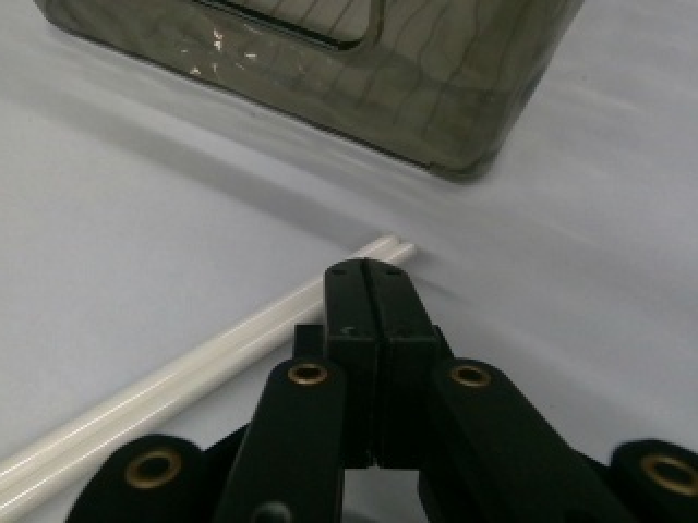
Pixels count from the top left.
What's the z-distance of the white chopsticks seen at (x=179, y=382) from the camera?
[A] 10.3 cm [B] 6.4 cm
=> A
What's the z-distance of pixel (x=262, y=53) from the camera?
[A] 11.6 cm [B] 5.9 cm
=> A
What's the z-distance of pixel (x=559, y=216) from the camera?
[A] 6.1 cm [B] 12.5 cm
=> B
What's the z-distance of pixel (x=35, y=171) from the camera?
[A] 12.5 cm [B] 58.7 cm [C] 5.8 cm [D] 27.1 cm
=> A
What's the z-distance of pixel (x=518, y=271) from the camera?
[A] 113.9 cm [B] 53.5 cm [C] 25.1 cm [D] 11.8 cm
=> D
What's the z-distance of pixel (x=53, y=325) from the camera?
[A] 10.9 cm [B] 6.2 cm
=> A
